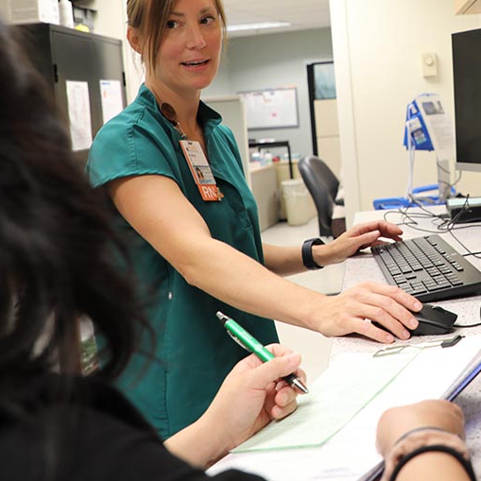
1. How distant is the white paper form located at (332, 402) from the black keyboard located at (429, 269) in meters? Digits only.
0.49
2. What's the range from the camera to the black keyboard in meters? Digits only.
1.54
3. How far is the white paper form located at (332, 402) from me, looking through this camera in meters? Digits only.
1.09
